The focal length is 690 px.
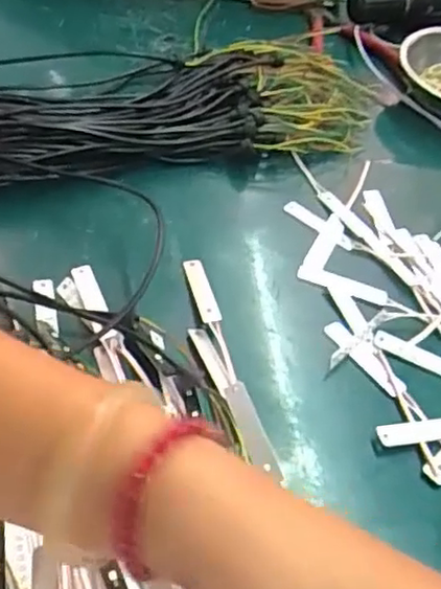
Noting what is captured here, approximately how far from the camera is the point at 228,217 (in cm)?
51.1

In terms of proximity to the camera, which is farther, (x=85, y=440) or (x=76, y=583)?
(x=76, y=583)

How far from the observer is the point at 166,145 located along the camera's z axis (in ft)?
1.72

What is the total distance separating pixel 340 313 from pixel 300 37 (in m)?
0.30

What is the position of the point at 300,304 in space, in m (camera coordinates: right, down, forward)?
(0.052, 0.006, 0.458)

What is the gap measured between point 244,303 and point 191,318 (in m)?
0.04

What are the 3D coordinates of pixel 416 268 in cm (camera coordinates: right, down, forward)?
(13.5, -1.9, 48.5)

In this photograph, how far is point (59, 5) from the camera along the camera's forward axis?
68.4 cm

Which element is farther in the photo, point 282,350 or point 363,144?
point 363,144

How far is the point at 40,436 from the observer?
21.6 centimetres

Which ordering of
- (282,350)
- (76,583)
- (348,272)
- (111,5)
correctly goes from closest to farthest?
1. (76,583)
2. (282,350)
3. (348,272)
4. (111,5)

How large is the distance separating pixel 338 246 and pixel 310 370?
108mm

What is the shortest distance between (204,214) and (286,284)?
0.283 ft

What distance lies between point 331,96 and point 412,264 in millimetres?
181

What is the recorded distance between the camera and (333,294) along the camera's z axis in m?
0.47

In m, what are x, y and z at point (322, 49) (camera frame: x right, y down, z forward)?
(0.093, -0.225, 0.625)

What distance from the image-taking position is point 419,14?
2.256 feet

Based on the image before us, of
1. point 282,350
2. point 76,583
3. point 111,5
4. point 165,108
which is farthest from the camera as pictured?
point 111,5

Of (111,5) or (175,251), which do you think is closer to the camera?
(175,251)

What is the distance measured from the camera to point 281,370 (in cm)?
42.4

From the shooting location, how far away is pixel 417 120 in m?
0.63

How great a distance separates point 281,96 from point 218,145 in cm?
8.1

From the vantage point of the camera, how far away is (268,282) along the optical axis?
0.47m
